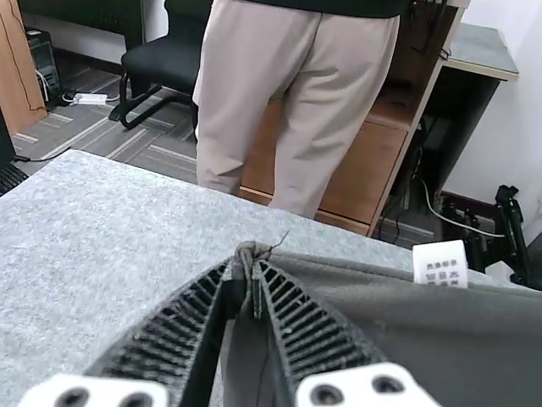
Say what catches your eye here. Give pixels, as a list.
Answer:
- shirt (406, 322)

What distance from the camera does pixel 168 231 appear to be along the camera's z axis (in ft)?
1.769

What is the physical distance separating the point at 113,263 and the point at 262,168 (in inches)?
27.40

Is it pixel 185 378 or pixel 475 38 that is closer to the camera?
pixel 185 378

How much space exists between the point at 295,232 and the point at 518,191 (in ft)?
3.245

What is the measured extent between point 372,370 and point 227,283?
55 mm

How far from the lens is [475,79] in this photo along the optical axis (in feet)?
3.719

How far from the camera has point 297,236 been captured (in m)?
0.544

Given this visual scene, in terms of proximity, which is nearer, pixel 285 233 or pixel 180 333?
pixel 180 333

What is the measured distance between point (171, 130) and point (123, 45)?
0.629 metres

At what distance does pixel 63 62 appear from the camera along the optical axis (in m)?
2.245

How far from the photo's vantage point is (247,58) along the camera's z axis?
0.666 metres

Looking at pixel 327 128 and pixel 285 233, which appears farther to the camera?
pixel 327 128

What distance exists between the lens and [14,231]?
0.523m

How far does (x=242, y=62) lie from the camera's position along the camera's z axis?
0.672m

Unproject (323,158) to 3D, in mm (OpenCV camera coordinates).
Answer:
(131, -87, 812)

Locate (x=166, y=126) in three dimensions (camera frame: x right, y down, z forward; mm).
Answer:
(-449, -346, 1818)

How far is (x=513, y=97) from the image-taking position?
1.061 meters
